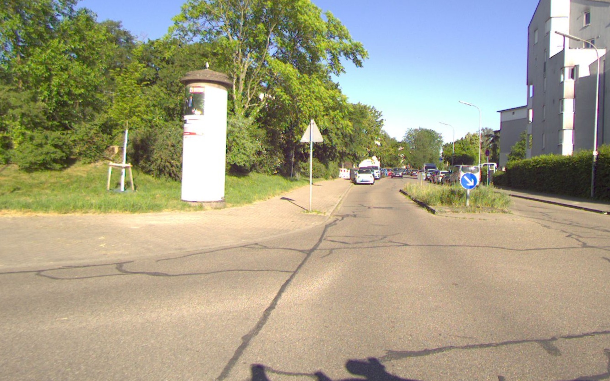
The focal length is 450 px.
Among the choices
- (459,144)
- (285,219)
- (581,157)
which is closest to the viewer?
(285,219)

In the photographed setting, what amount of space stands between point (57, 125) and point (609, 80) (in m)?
42.0

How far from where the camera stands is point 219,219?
11369 mm

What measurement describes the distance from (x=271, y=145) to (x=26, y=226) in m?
23.0

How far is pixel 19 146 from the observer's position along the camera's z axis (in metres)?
17.9

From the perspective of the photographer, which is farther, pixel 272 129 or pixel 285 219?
pixel 272 129

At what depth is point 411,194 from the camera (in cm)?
2140

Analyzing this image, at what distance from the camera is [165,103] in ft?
76.6

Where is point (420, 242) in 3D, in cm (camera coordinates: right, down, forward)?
(226, 98, 890)

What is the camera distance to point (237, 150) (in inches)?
947

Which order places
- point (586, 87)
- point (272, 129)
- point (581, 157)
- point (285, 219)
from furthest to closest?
1. point (586, 87)
2. point (272, 129)
3. point (581, 157)
4. point (285, 219)

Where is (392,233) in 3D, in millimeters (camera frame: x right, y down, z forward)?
(1942, 902, 10021)

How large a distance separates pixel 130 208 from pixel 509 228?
9661 mm

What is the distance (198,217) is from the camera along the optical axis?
447 inches

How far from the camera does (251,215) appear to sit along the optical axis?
486 inches

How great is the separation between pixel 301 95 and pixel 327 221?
14.5 m

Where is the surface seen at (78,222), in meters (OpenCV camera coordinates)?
(-4.92, 0.67, 9.93)

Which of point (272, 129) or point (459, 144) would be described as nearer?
point (272, 129)

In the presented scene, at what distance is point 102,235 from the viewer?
894 cm

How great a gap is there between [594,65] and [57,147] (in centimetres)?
4231

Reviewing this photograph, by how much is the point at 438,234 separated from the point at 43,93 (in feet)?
59.5

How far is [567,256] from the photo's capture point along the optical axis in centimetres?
769

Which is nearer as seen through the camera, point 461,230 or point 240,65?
point 461,230
